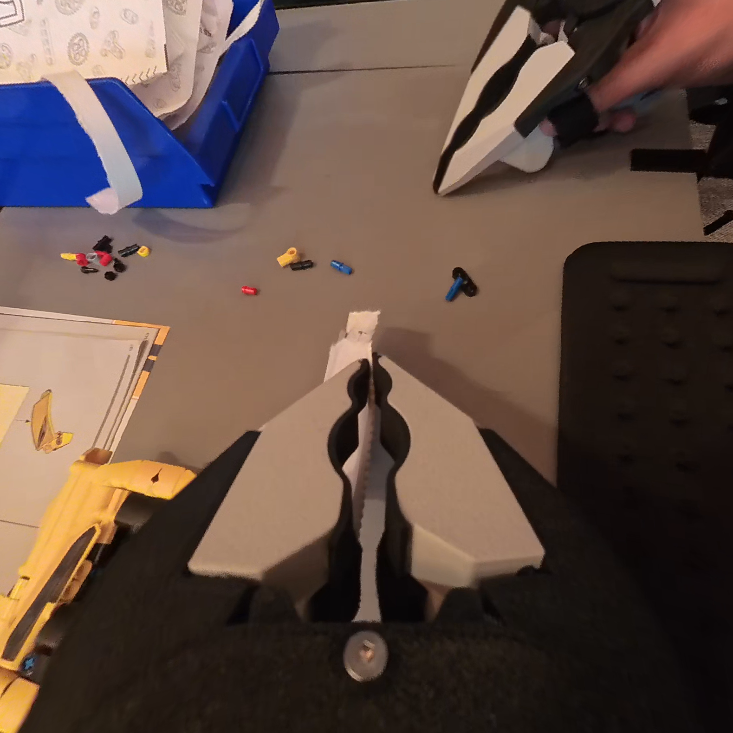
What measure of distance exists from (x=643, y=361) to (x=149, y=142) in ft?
1.103

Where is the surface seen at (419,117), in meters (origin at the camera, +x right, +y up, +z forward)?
(0.047, 0.207, 0.334)

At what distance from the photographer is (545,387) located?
0.699 feet

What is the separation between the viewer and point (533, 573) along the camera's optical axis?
0.060 m

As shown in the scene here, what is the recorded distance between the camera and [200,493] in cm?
7.7

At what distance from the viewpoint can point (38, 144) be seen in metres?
0.291

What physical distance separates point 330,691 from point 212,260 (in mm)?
308

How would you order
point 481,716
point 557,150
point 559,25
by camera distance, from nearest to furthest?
point 481,716 → point 559,25 → point 557,150

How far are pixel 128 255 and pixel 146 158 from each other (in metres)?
0.077

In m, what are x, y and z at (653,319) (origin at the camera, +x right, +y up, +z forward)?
(0.156, 0.024, 0.200)

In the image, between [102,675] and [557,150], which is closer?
[102,675]

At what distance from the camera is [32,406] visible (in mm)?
268

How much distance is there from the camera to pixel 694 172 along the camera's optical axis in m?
0.261

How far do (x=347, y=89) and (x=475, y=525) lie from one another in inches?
16.24

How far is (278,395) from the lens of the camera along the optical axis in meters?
0.241

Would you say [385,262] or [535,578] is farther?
[385,262]

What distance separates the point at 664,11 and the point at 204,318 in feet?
1.059

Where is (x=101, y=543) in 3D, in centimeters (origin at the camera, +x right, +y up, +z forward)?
(-12.0, -8.2, 16.7)

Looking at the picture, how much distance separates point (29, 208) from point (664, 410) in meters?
0.526

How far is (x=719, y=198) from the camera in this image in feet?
3.595

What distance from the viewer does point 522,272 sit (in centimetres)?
25.0

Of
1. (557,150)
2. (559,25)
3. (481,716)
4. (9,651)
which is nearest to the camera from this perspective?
(481,716)

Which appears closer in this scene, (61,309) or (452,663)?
(452,663)
